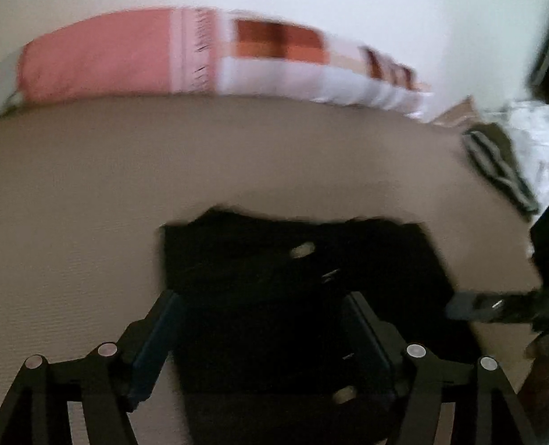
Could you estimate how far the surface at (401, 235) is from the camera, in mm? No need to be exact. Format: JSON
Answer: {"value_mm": 318}
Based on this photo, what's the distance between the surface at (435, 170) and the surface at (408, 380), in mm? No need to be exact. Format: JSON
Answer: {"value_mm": 537}
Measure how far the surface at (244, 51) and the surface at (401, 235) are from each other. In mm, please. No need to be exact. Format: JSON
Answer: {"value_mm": 365}
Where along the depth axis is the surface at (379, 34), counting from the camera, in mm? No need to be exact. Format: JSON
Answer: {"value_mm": 499}
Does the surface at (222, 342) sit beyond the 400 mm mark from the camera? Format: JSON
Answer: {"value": false}
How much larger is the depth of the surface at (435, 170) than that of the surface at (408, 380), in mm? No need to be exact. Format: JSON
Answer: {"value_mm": 425}
